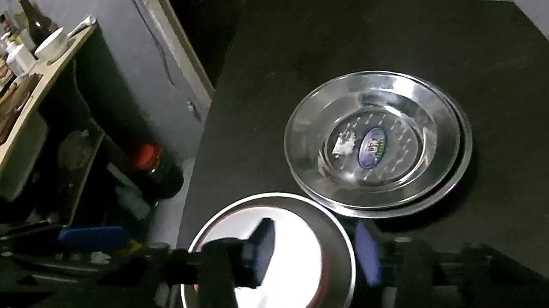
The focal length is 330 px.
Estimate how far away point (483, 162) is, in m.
0.277
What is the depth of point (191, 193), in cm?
32.9
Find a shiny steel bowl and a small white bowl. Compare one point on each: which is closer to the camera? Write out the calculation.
Shiny steel bowl: at (371, 140), depth ~ 31.1 cm
Small white bowl: at (54, 46), depth ~ 71.9 cm
Comparison: 31.1 < 71.9
Answer: shiny steel bowl
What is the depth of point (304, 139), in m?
0.309
